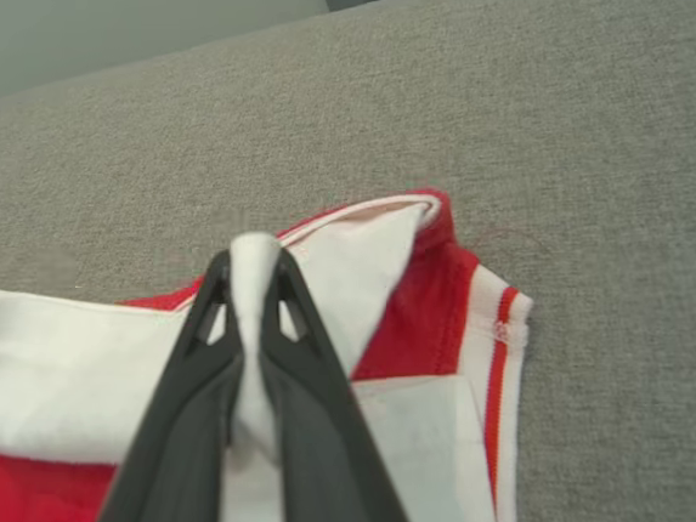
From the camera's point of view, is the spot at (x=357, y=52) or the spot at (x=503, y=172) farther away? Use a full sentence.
Between the spot at (x=503, y=172) and the spot at (x=357, y=52), the object deeper in the scene is the spot at (x=357, y=52).

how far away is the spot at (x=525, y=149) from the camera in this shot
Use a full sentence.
The spot at (x=525, y=149) sits 21.8 cm from the camera.

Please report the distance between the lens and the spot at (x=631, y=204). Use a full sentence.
The estimated depth of the spot at (x=631, y=204) from the camera is 19.5 cm.

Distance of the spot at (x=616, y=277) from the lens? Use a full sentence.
The image puts the spot at (x=616, y=277) at a depth of 18.2 cm.

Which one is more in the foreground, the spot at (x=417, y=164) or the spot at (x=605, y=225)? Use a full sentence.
Between the spot at (x=605, y=225) and the spot at (x=417, y=164), the nearer to the camera turns out to be the spot at (x=605, y=225).

